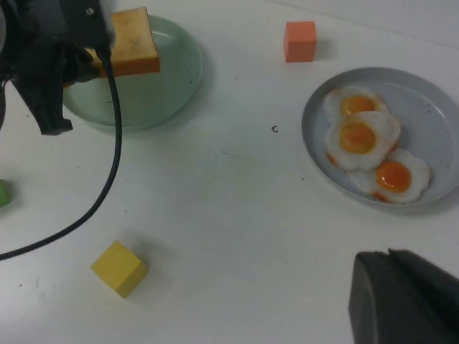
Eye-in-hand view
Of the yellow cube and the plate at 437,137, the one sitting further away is the plate.
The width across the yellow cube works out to 5 centimetres.
